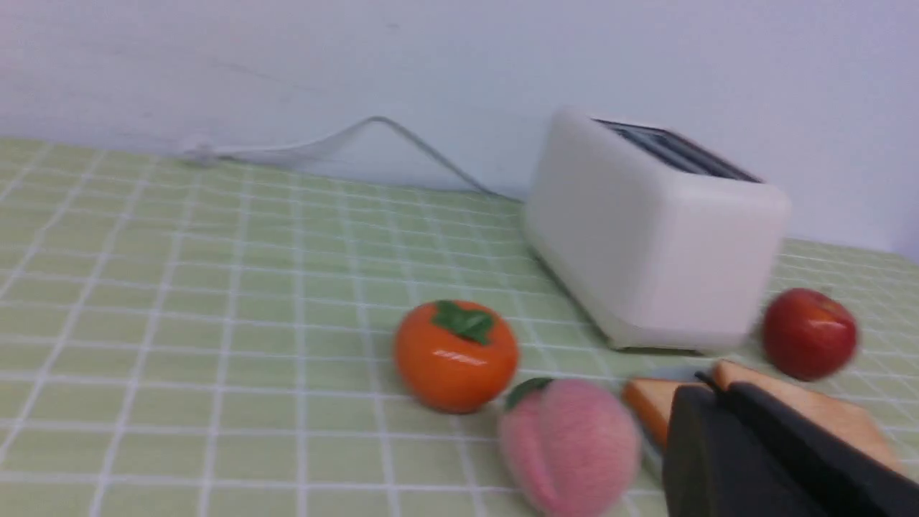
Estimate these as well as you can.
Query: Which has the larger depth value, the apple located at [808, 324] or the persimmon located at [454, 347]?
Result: the apple
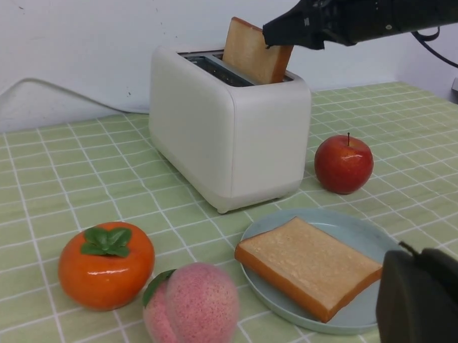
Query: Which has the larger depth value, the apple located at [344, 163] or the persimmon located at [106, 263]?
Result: the apple
